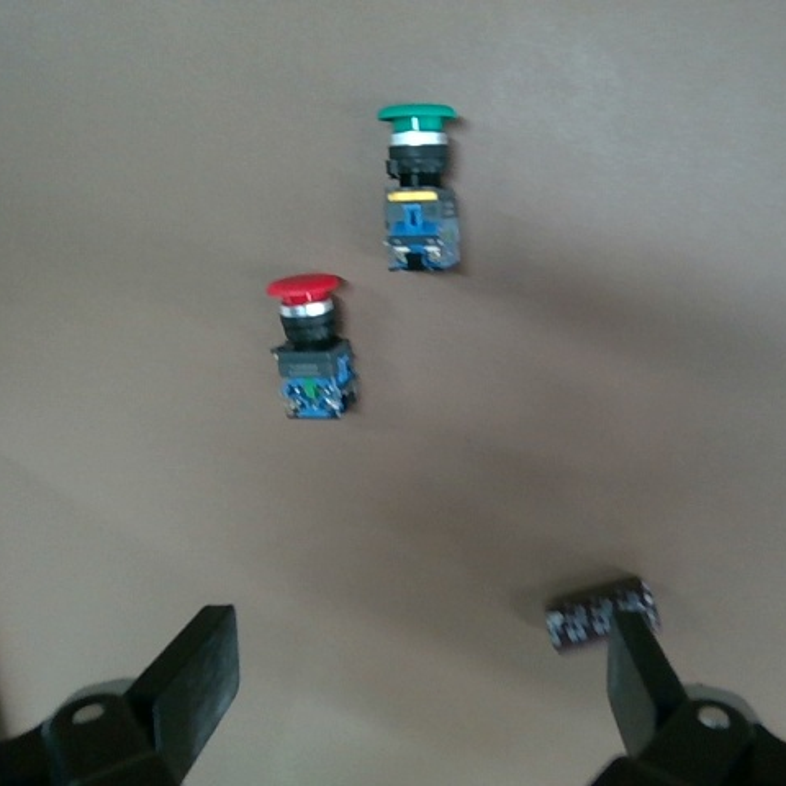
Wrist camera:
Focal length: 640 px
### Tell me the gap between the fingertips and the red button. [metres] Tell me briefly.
About 0.220 m from the red button.

